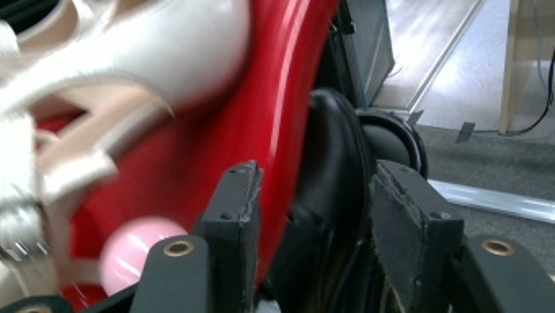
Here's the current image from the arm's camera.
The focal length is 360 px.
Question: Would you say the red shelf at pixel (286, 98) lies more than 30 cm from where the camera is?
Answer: no

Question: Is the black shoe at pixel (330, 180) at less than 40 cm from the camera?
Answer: yes

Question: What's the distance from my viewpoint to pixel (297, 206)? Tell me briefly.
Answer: I'd say 27.1 cm.

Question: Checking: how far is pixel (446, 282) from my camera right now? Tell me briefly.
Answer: Close to 7.2 cm.

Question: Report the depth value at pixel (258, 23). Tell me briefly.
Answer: Roughly 17.3 cm from the viewpoint.

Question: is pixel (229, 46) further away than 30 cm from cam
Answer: no

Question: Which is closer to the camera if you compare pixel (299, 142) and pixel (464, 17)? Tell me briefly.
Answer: pixel (299, 142)

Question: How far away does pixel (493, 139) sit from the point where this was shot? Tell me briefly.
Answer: It's 144.7 cm away.

